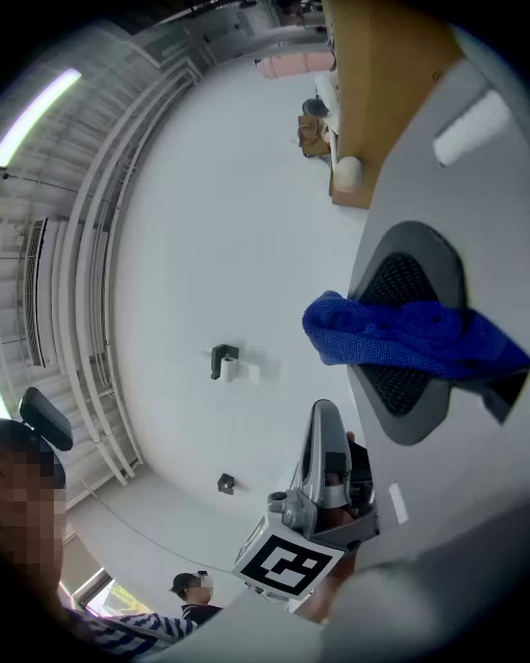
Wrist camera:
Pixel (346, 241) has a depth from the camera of 0.570 m.
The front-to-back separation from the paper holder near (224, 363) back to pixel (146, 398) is 0.462 m.
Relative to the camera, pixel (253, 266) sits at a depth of 0.711 m.
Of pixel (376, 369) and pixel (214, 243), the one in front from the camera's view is pixel (376, 369).
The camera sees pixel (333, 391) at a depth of 0.674 m.
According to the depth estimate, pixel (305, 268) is 0.640 m from the camera.
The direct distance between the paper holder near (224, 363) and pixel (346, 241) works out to 0.767 m.
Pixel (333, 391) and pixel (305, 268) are 0.571 m apart.
